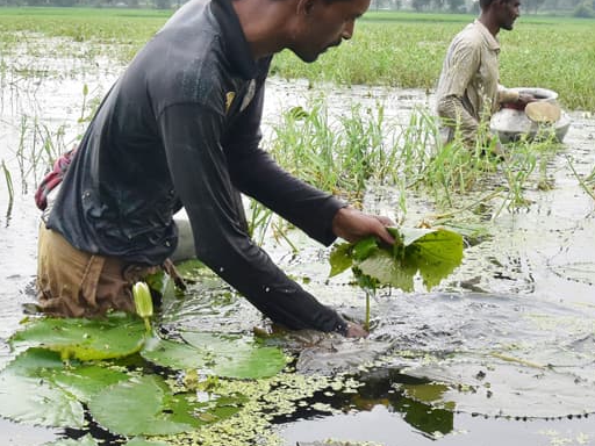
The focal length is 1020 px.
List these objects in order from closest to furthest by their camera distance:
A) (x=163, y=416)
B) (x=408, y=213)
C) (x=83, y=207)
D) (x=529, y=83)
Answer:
(x=163, y=416), (x=83, y=207), (x=408, y=213), (x=529, y=83)

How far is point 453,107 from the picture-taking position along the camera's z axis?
5.71 meters

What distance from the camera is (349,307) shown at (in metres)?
3.44

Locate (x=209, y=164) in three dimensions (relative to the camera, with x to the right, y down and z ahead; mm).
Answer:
(-214, -144, 2499)

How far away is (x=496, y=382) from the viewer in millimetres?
2695

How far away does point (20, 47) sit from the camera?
1745cm

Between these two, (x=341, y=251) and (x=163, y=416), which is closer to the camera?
(x=163, y=416)

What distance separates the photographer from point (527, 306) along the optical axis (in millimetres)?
3454

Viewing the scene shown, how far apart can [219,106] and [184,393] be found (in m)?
0.75

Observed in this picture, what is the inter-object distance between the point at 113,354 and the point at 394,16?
4862 centimetres

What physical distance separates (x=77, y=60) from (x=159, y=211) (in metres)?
12.2

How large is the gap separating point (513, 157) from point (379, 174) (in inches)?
29.1

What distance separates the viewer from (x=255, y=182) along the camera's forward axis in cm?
308

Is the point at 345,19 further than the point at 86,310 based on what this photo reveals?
No

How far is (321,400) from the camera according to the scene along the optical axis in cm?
264

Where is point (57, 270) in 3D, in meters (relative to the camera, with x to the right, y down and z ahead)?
(-0.71, 0.14, 3.06)

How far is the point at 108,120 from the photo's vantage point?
2759 millimetres

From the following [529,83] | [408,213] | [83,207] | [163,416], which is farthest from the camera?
[529,83]

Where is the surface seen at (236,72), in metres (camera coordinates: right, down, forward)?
(-0.16, -0.38, 2.60)

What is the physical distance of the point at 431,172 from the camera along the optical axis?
208 inches

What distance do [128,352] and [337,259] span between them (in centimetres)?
67

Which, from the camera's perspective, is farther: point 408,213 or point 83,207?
point 408,213

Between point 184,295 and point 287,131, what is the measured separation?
212 centimetres
